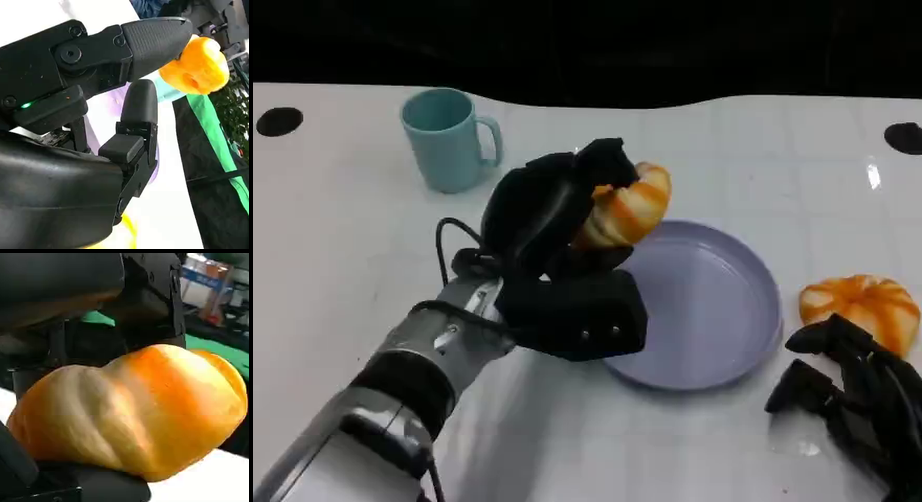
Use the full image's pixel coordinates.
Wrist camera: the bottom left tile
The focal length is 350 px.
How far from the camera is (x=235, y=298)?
3.692 feet

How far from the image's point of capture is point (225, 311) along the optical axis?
45.37 inches

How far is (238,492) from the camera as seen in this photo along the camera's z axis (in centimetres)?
39.7

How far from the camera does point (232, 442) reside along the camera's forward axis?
0.747 meters

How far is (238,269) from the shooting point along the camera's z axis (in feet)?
3.589

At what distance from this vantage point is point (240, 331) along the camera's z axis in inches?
50.00

